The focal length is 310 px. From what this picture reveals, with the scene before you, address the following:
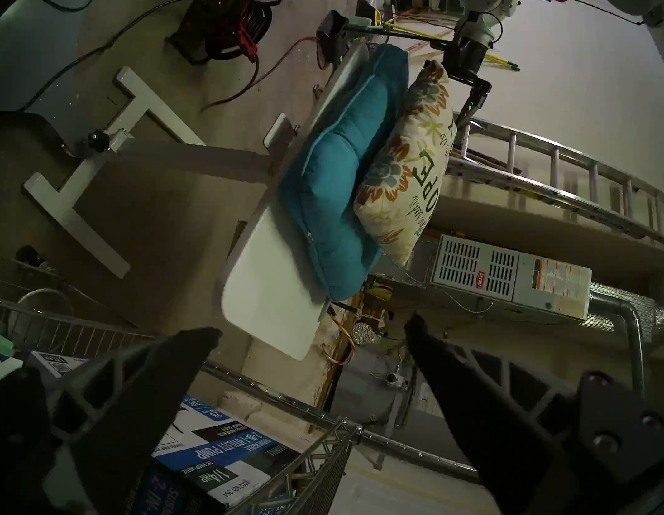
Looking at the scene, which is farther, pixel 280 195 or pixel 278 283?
pixel 278 283

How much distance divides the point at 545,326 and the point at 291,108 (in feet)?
7.69

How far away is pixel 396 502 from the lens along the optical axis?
1.32 metres

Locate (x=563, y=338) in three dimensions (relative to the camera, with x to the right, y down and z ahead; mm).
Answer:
(1830, 637, 2222)

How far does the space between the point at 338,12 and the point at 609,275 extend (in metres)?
2.85

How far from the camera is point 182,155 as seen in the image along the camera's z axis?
68.2 centimetres

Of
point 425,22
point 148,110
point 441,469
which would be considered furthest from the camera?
point 425,22

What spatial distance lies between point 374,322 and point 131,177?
1.79 m

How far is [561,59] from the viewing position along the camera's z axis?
87.36 inches

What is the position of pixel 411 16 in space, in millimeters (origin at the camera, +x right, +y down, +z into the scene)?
(831, -2417, 2765)

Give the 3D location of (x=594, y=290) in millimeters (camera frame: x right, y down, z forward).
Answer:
(1730, 217, 1812)

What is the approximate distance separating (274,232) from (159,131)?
87.1 cm

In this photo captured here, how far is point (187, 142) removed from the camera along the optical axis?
112.2 cm

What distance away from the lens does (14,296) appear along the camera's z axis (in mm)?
600

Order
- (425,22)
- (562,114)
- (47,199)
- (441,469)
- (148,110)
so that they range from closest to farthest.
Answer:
(441,469) → (47,199) → (148,110) → (562,114) → (425,22)

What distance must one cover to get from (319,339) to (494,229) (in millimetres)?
1471

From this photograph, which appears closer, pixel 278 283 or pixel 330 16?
pixel 278 283

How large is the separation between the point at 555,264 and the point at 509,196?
52.8 cm

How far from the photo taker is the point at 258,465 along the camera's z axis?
0.30 metres

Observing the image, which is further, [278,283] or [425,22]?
[425,22]

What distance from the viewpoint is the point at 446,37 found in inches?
101.65

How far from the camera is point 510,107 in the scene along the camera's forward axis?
7.154 feet

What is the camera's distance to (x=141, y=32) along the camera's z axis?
0.81 meters
